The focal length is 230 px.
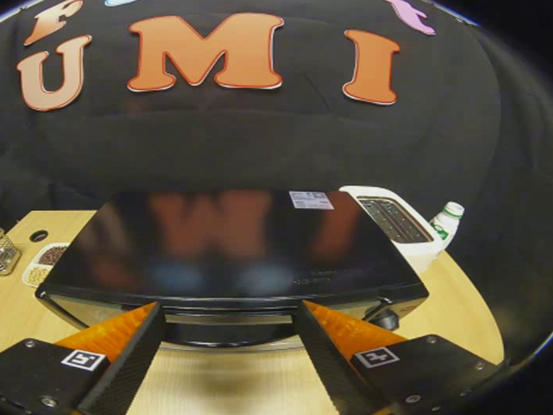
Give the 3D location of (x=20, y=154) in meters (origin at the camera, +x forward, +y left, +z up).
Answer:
(0.437, 1.046, 0.276)

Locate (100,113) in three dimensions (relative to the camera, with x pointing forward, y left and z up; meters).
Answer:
(0.547, 0.570, 0.355)

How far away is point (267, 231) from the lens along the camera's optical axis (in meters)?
0.258

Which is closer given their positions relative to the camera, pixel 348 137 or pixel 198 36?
pixel 198 36

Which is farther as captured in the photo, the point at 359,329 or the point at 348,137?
the point at 348,137

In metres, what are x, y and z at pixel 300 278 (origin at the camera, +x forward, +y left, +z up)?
(0.200, -0.025, -0.063)

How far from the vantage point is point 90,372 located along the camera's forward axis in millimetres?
42

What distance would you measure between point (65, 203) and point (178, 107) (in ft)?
2.180

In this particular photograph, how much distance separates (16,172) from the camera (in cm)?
44.1

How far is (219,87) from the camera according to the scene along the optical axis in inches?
24.35

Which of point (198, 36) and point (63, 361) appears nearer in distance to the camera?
point (63, 361)

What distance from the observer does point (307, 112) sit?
2.265ft

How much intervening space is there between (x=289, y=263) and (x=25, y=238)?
0.730 m

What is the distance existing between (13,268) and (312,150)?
0.984m

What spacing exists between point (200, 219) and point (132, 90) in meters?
0.613

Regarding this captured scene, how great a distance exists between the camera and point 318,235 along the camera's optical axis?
26.4 centimetres

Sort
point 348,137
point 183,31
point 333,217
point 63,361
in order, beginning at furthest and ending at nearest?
1. point 348,137
2. point 183,31
3. point 333,217
4. point 63,361

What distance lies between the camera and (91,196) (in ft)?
2.208

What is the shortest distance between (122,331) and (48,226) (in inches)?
26.55

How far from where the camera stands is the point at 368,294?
0.634 feet

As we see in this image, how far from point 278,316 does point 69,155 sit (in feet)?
3.032

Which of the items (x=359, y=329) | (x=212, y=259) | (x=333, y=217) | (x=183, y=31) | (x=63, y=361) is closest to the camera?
(x=63, y=361)

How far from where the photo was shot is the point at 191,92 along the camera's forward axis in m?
0.609
